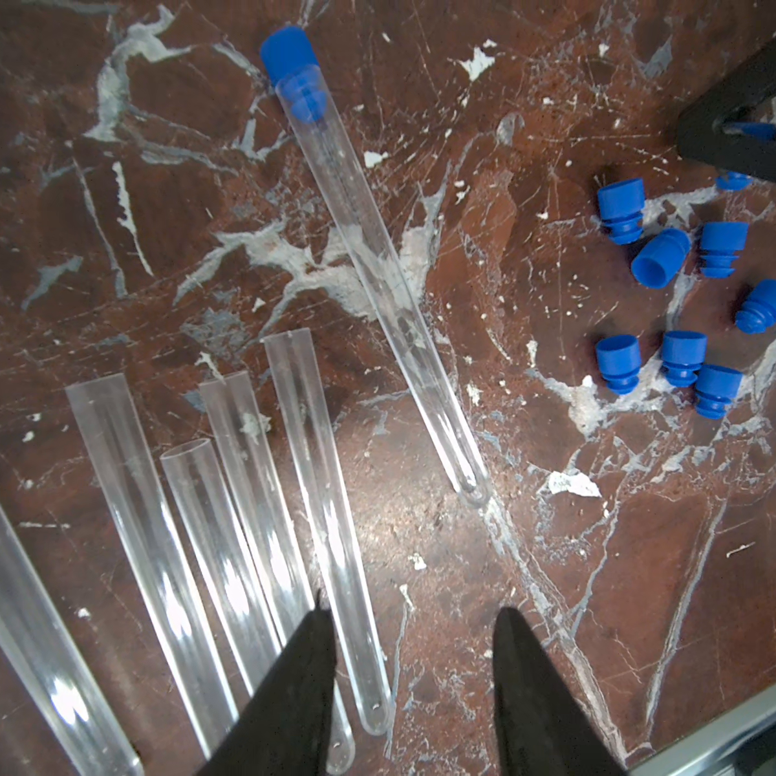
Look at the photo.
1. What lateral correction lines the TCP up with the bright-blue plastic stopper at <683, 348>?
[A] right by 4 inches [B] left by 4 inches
A
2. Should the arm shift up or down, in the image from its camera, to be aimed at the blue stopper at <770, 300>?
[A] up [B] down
A
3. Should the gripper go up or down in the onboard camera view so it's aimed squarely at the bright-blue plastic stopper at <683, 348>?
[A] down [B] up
B
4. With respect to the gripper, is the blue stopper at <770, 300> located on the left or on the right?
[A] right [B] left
A
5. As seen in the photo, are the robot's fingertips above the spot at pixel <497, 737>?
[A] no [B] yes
B
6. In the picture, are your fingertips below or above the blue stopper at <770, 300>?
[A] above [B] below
B
